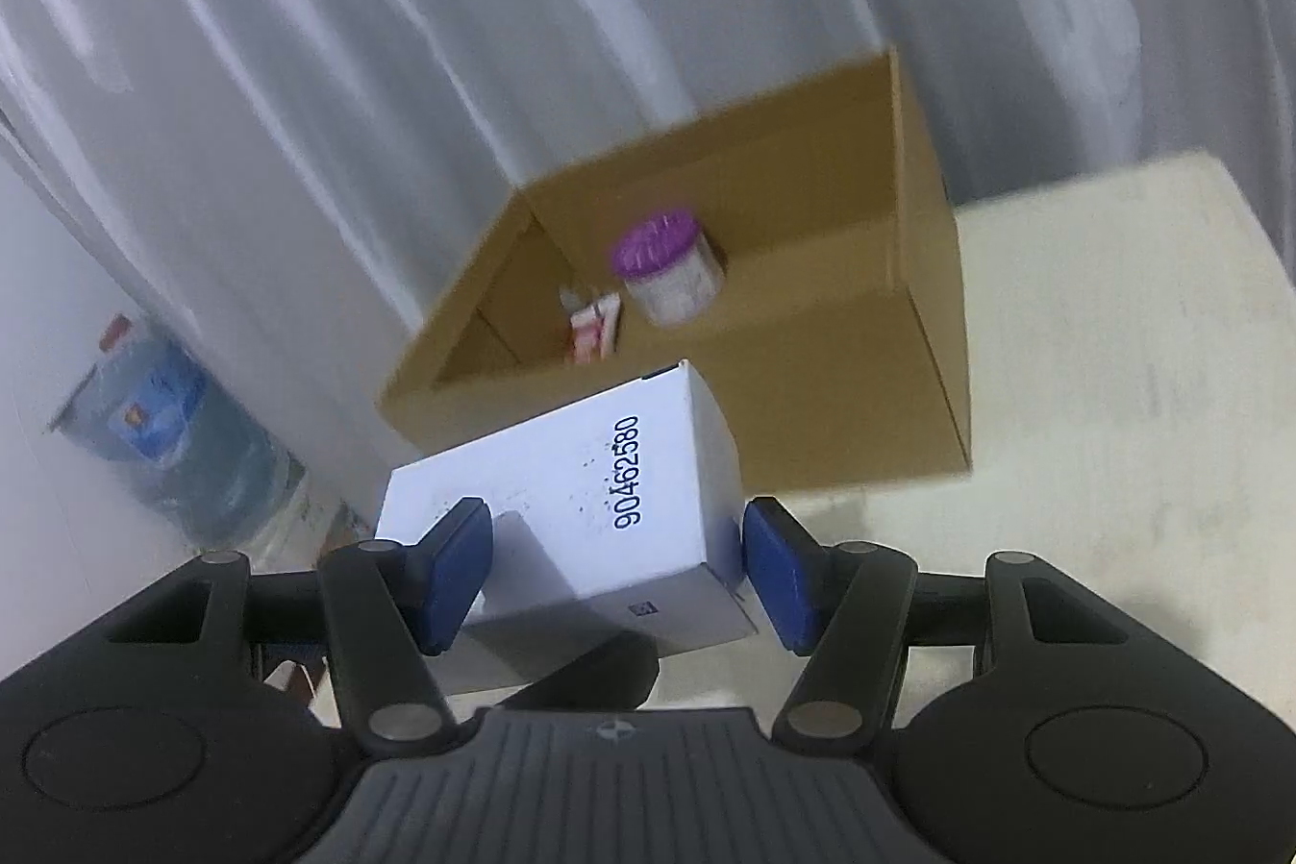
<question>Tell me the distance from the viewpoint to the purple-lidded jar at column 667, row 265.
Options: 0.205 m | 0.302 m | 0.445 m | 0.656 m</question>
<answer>0.445 m</answer>
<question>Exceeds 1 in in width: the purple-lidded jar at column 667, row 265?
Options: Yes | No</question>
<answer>Yes</answer>
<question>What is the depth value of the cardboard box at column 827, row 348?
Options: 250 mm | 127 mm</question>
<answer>250 mm</answer>
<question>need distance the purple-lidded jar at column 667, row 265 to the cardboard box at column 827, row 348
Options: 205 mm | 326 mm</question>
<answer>205 mm</answer>
